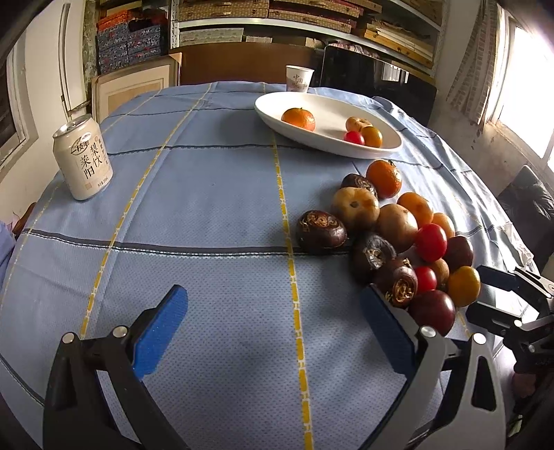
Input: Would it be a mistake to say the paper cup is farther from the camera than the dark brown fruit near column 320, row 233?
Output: no
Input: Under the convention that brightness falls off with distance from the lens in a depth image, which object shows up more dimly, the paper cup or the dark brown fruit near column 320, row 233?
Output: the paper cup
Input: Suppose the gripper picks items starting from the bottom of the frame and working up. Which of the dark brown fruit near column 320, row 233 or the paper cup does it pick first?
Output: the dark brown fruit
